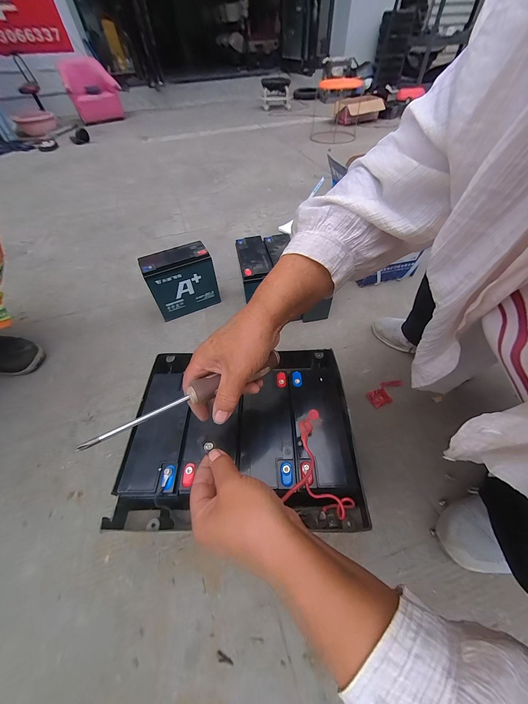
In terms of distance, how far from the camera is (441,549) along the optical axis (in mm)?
417

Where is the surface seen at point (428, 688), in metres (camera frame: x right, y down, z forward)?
(0.086, 0.176, 0.128)

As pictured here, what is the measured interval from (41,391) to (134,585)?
1.639 ft

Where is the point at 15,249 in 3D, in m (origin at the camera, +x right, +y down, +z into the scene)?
(-1.109, -0.459, 1.092)

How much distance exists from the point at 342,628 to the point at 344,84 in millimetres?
3001

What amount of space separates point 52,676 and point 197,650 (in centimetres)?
19.7

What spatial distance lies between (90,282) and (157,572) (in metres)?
0.922

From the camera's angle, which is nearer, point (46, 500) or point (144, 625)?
point (144, 625)

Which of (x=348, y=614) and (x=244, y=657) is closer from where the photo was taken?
(x=348, y=614)

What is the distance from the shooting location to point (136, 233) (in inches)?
46.05

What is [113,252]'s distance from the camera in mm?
1048

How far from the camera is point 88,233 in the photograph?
1180mm

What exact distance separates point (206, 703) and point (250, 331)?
505mm

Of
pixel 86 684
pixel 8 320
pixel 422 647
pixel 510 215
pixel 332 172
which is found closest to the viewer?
pixel 422 647

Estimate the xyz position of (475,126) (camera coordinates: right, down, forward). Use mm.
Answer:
(155, -165, 179)

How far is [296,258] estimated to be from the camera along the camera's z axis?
0.259 metres

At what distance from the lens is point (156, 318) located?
784 millimetres

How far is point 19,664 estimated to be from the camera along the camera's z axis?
0.347 meters

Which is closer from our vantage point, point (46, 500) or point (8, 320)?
point (46, 500)

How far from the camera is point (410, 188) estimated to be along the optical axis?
23.7cm

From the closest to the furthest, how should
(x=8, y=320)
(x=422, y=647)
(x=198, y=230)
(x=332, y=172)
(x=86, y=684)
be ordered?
(x=422, y=647) < (x=86, y=684) < (x=8, y=320) < (x=332, y=172) < (x=198, y=230)

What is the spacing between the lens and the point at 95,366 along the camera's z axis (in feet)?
2.181

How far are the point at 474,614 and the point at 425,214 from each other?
1.862ft
